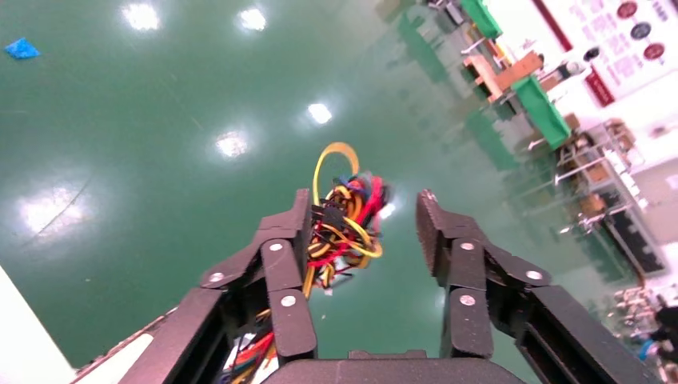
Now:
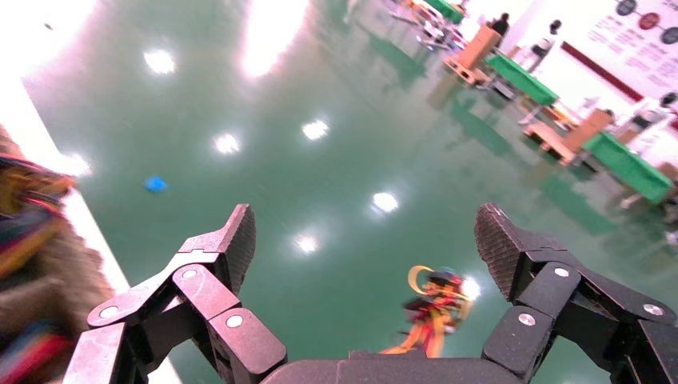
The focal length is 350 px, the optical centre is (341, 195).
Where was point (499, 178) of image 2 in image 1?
[430, 105]
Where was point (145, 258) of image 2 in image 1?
[14, 143]
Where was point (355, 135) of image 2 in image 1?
[291, 33]
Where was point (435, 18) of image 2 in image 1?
out of view
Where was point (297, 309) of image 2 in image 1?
[206, 214]
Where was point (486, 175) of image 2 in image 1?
[419, 100]
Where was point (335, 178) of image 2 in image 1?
[263, 79]
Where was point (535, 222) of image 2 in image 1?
[453, 152]
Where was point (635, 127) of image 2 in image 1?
[557, 76]
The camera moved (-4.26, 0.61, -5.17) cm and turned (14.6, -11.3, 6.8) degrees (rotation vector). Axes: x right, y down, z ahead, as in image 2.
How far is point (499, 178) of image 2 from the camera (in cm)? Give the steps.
Same point in image 1: (430, 105)
Lens distortion: small
Without the rotation = (430, 105) rotated by (-14.6, 11.3, -6.8) degrees = (497, 179)
Parallax in x = 497 - 499 = -2 px, too small to triangulate
Estimated depth ≈ 362.8 cm
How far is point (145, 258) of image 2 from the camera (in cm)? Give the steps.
Same point in image 1: (14, 143)
Lens distortion: small
Without the rotation = (14, 143) rotated by (-14.6, 11.3, -6.8) degrees = (124, 264)
Parallax in x = 124 - 145 = -21 px
Pixels from centre = 124 - 341 = -217 px
Depth = (focal length * move right - pixels from centre * move ahead) / parallax = (350 * (-4.26) - (-217) * (-5.17)) / (-21) = (-1491 - 1121.89) / (-21) = -2612.89 / (-21) = 124.4 cm
